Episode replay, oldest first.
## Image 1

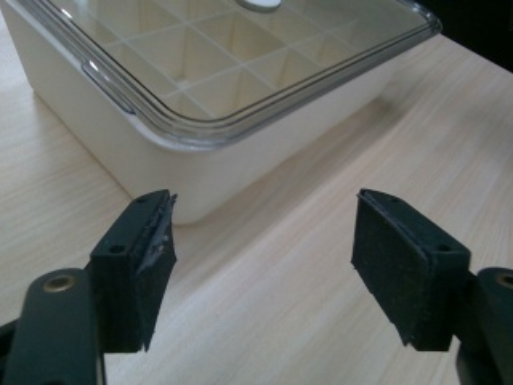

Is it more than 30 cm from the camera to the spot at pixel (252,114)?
No.
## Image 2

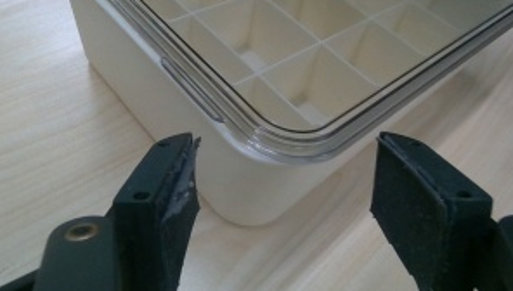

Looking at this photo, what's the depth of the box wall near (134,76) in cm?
20.1 cm.
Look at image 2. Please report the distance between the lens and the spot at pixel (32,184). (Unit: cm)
20.2 cm.
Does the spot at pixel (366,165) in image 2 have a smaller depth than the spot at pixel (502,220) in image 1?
Yes.
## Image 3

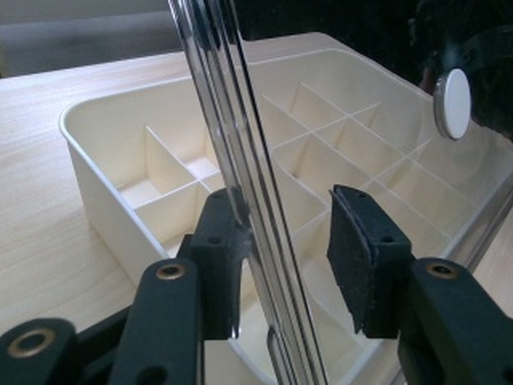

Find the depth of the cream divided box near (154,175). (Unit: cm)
25.9 cm.
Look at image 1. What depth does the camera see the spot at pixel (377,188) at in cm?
28.2 cm.
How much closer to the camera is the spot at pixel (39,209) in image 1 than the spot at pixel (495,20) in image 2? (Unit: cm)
4.0 cm.
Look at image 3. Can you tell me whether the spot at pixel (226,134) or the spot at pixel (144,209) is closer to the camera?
The spot at pixel (226,134).
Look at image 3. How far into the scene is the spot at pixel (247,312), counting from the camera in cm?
21.3 cm.
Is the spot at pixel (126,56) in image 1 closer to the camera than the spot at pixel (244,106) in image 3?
No.
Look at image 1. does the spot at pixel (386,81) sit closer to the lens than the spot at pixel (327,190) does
No.
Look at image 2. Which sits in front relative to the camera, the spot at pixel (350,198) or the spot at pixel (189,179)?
The spot at pixel (189,179).
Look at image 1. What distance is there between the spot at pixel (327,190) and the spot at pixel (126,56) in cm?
17.7 cm.
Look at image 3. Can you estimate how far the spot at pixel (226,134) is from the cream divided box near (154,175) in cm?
19.8 cm.
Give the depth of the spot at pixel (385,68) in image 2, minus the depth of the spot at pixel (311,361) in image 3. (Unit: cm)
18.5 cm.
